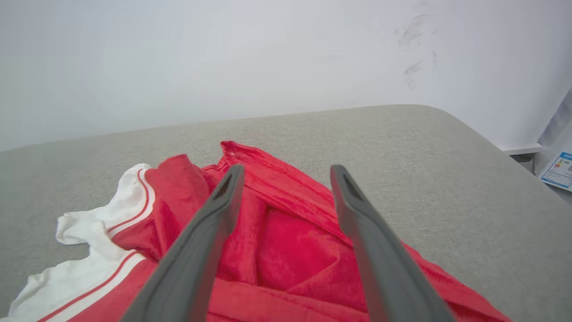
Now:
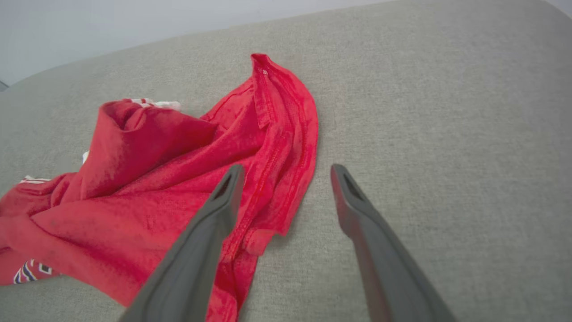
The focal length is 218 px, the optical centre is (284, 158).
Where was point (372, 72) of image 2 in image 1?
[318, 155]
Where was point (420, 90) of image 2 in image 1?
[353, 167]
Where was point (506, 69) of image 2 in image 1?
[413, 153]
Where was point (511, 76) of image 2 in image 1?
[417, 157]
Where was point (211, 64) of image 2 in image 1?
[194, 147]
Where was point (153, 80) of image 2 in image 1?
[140, 157]
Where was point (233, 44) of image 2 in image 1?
[214, 133]
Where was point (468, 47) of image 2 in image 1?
[386, 139]
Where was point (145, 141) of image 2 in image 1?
moved
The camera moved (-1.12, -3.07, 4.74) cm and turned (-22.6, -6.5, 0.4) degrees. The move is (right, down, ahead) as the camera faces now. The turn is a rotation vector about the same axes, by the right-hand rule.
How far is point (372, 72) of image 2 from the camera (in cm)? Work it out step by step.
Same point in image 1: (318, 155)
Lens distortion: small
Without the rotation = (318, 155) rotated by (22.6, 6.5, -0.4) degrees = (348, 62)
Disparity in x = 348 − 372 = -24 px
Pixels from centre = 348 − 284 = 64 px
Depth = (focal length × move right − pixels from centre × move ahead) / disparity = (218 × (-1.12) − 64 × 4.74) / (-24) = (-244.16 − 303.36) / (-24) = -547.52 / (-24) = 22.8 cm
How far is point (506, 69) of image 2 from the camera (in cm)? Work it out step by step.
Same point in image 1: (413, 153)
Lens distortion: too large to triangulate
Estimated depth ≈ 20.6 cm
